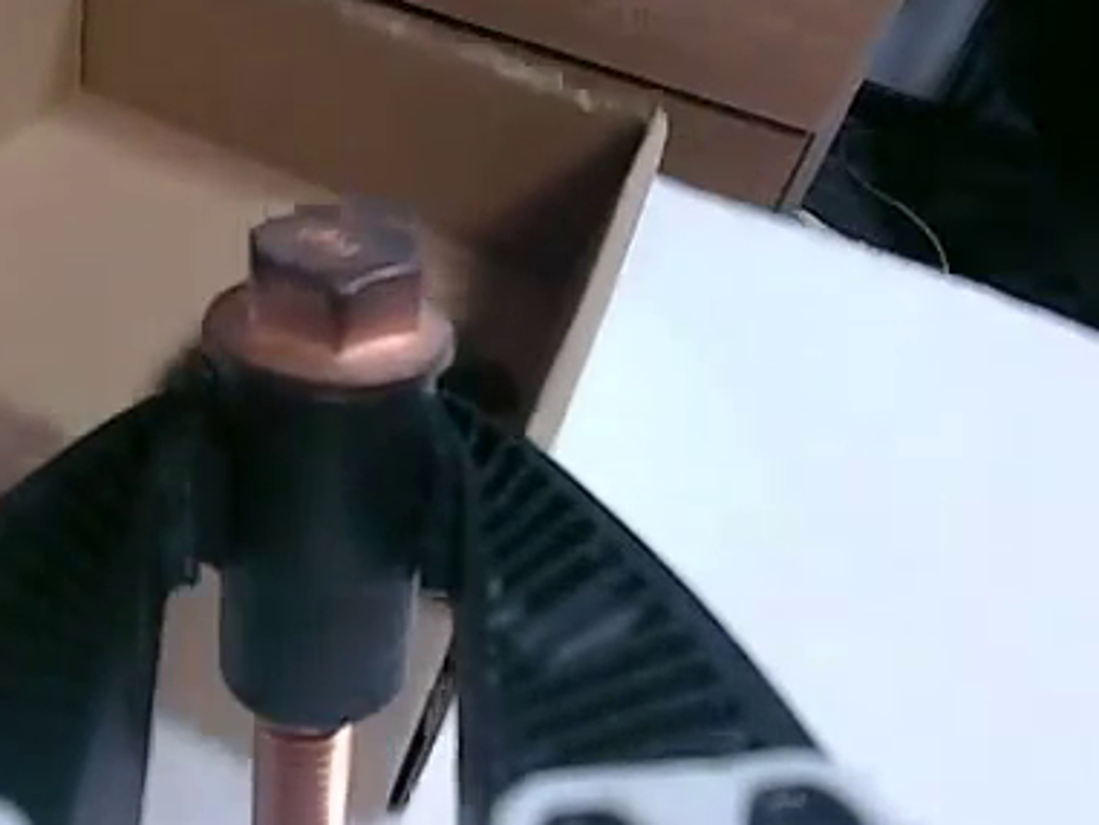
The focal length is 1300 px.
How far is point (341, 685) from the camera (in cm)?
13.2
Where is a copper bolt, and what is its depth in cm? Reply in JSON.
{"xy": [298, 774], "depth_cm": 13.9}
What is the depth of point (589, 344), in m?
0.235
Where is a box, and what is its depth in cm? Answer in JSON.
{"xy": [56, 142], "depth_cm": 33.3}
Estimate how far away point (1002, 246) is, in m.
1.778
